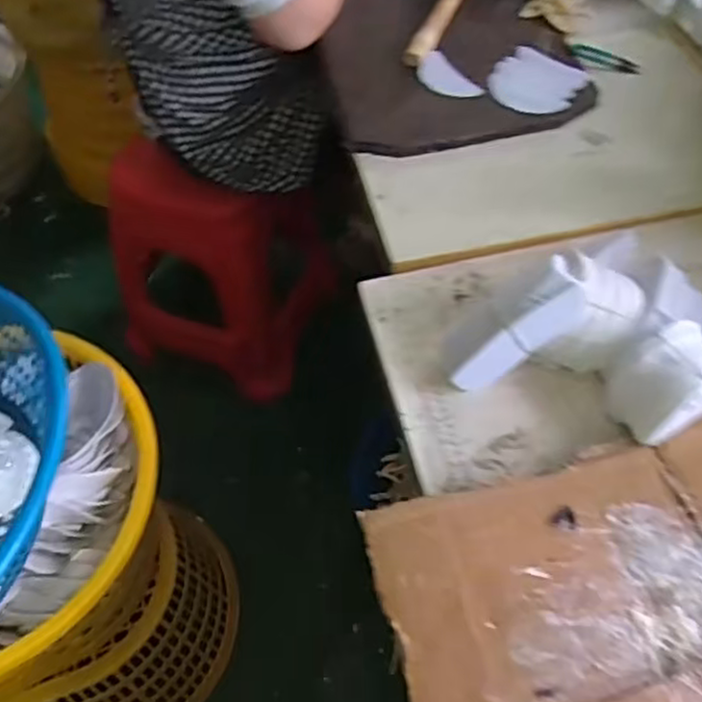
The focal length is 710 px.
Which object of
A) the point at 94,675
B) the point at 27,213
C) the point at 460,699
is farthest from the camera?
the point at 27,213

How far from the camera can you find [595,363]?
0.697 m

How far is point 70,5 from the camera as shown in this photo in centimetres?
144.7

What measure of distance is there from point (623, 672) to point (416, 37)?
0.819 meters

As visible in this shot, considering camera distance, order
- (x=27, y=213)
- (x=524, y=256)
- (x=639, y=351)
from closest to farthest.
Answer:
(x=639, y=351), (x=524, y=256), (x=27, y=213)

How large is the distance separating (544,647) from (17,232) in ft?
5.203

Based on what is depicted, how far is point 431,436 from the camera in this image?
0.698m

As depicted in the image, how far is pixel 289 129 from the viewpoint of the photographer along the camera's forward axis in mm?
1137

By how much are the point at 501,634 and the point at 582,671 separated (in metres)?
0.064

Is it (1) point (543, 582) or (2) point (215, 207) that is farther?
(2) point (215, 207)

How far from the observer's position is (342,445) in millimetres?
1417

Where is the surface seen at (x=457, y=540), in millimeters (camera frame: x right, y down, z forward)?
(91, 163, 612)

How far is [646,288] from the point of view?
718 millimetres

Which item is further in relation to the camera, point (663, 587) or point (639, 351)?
point (639, 351)

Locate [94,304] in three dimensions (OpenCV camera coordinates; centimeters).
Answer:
(-61.9, -11.3, 171.9)

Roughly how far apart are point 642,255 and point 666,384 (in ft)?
0.552

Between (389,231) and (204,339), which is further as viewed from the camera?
(204,339)

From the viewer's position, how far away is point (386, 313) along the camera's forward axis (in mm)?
783

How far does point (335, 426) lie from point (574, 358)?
780mm

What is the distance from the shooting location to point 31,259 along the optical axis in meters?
1.704

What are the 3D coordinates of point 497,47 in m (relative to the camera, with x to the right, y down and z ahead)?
(0.205, -0.424, 0.995)

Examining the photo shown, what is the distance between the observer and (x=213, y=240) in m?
1.337

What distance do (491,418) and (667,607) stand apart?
8.89 inches
